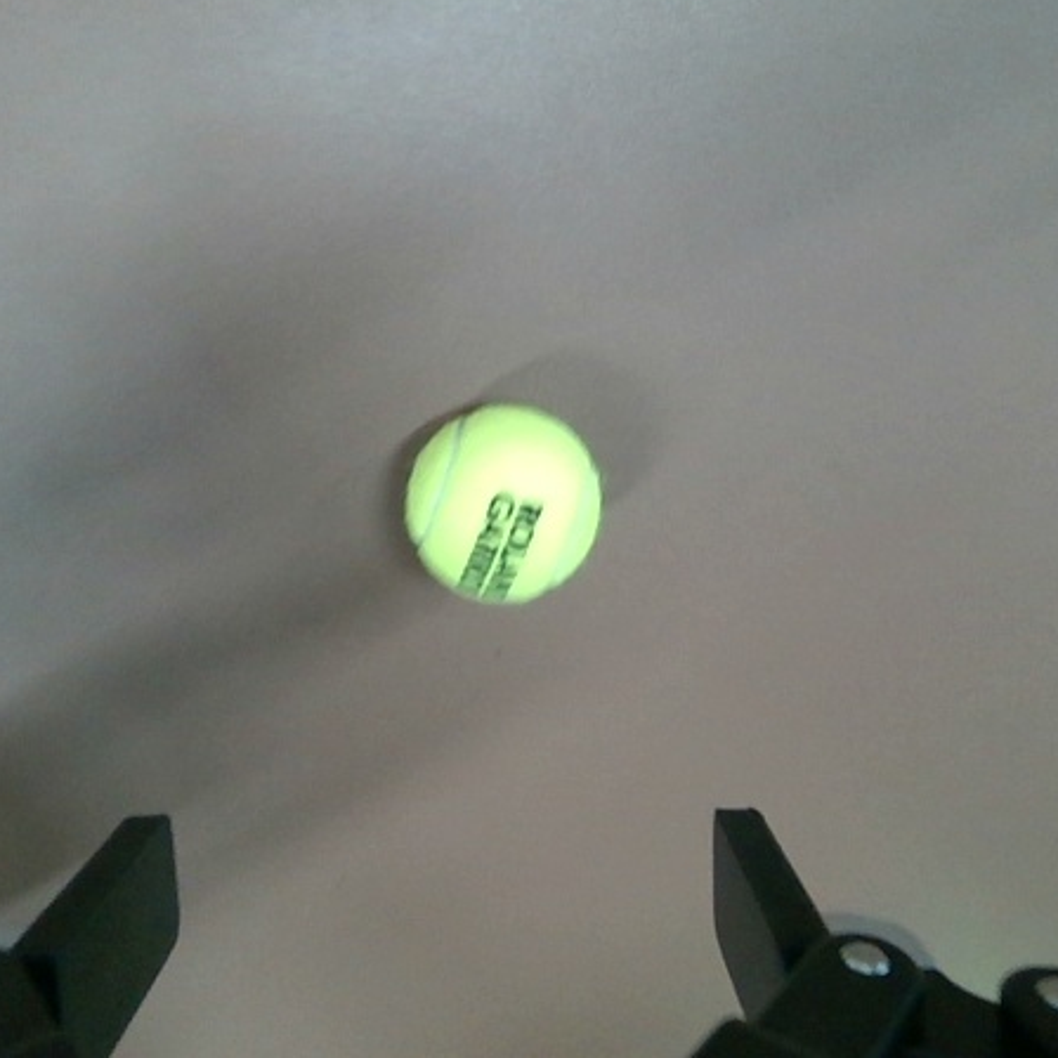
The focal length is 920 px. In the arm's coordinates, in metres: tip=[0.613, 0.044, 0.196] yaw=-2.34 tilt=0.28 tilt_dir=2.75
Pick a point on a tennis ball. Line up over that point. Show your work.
Tennis ball: at (504, 492)
Where the gripper would land: (419, 499)
Offset right in the picture: about 0.028 m
Offset up in the picture: about 0.007 m
Picture right, in the arm's axes = (cos(yaw), sin(yaw)) = (cos(-2.34), sin(-2.34)) = (-0.696, -0.718)
Picture up, in the arm's axes = (-sin(yaw), cos(yaw)) = (0.718, -0.696)
Move = offset right * picture right + offset up * picture up = 0.028 * (-0.696, -0.718) + 0.007 * (0.718, -0.696) = (-0.014, -0.025) m
Goal = tip + move = (0.613, 0.044) + (-0.014, -0.025) = (0.599, 0.019) m
Distance to move = sqrt((-0.014)^2 + (-0.025)^2) = 0.029 m
Lined up to begin with (within 0.02 m)? 0.029 >= 0.02, so no
